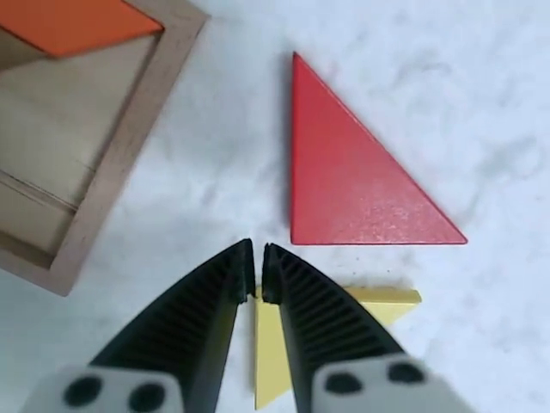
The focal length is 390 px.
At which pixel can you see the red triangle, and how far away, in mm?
(352, 189), 137 mm

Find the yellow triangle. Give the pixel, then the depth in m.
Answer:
[379,302], 0.157 m

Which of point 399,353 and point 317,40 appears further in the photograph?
point 317,40

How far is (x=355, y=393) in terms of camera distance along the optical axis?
2.84 inches

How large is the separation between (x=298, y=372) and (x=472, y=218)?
0.100 meters

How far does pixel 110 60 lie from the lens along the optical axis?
127mm

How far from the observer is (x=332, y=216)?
0.141 meters

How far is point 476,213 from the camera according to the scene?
0.150 meters

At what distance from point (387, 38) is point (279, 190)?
0.063 m

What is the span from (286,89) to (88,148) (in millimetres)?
74

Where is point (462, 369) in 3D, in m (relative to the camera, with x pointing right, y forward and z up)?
(0.083, 0.181, -0.076)

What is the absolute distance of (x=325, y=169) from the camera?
0.134 metres

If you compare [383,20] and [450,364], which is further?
[450,364]

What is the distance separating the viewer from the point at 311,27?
12.5 centimetres

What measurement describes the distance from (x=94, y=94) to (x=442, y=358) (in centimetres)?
18.0

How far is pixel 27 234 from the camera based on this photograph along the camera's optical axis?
15.3 centimetres

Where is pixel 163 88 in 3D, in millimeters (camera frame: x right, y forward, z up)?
(-39, 126, 38)

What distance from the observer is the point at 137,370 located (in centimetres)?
7.8

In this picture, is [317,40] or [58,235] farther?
[58,235]
